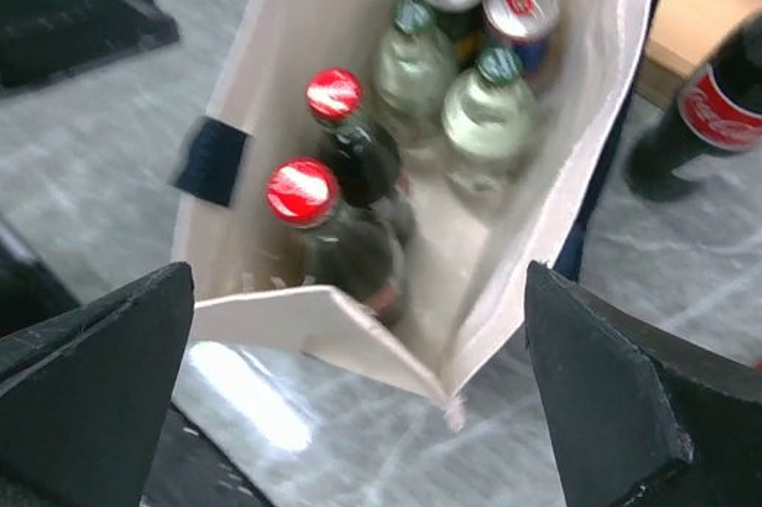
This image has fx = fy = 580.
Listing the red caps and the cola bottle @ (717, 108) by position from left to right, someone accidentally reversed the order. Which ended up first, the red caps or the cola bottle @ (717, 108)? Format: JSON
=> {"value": "the cola bottle"}
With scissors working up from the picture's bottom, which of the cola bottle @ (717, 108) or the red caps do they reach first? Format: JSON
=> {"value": "the red caps"}
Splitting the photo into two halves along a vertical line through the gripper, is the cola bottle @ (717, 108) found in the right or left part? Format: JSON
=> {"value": "right"}
